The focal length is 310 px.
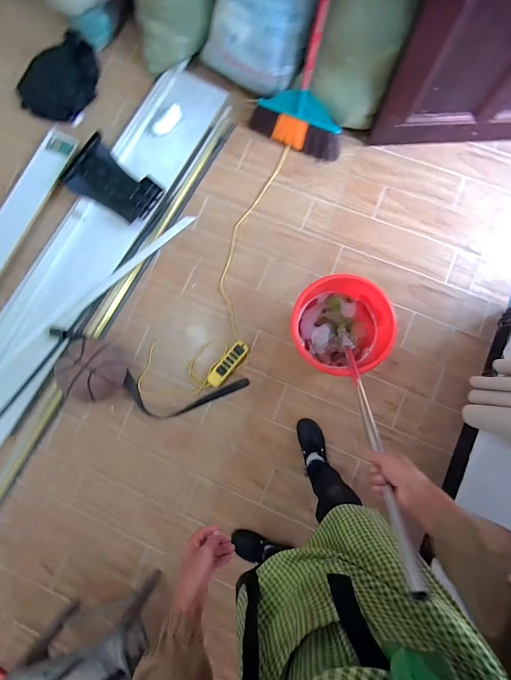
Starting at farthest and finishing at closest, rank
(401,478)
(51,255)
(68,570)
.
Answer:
(51,255), (68,570), (401,478)

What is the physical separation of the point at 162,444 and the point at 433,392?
105.9 cm

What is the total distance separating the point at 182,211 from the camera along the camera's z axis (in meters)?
1.326

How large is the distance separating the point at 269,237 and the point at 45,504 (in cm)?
133.5

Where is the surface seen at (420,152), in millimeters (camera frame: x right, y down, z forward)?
(676, -770, 1274)

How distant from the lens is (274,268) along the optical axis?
1.257m

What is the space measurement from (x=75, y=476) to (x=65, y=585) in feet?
1.274

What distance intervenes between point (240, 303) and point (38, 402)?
881 mm

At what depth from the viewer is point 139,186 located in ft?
4.199

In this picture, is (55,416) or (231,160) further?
(231,160)

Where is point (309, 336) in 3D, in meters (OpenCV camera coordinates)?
(0.181, -0.012, 1.047)

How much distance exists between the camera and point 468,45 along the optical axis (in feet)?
3.085

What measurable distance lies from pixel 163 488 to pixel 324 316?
87.9cm

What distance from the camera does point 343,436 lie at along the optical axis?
116.4 cm

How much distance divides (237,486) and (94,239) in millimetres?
1165

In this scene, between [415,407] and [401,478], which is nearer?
[401,478]

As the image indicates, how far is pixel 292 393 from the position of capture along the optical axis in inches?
47.42

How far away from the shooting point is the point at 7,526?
1166mm

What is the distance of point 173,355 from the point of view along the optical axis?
4.048 ft

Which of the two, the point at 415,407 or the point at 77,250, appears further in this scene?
the point at 77,250

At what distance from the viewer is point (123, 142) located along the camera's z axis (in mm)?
1371

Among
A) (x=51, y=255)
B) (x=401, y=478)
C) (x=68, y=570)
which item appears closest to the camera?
(x=401, y=478)

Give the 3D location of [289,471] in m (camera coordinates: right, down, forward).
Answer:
(0.123, 0.483, 1.143)
